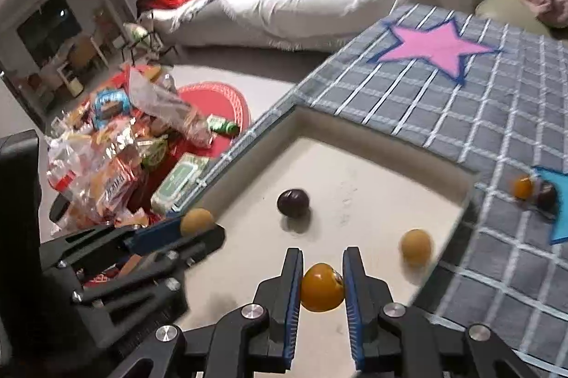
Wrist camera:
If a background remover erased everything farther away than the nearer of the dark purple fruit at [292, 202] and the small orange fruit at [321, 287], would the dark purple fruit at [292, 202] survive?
no
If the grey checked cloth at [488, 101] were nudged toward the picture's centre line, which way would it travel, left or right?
left
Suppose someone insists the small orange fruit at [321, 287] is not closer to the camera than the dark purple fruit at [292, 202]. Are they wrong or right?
wrong
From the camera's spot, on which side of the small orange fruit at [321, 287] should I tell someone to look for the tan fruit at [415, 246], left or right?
right
